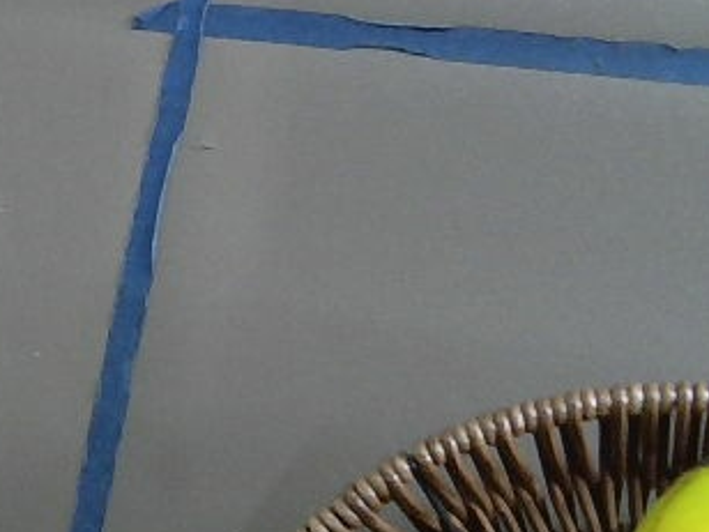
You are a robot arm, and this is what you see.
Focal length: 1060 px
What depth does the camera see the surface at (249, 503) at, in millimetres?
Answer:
Looks like 288 millimetres.
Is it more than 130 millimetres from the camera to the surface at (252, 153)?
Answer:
Yes.
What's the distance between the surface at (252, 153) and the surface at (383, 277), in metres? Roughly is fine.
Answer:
I'd say 0.05 metres.
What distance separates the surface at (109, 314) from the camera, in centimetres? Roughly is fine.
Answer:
30 centimetres from the camera.
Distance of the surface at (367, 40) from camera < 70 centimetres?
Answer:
Yes.
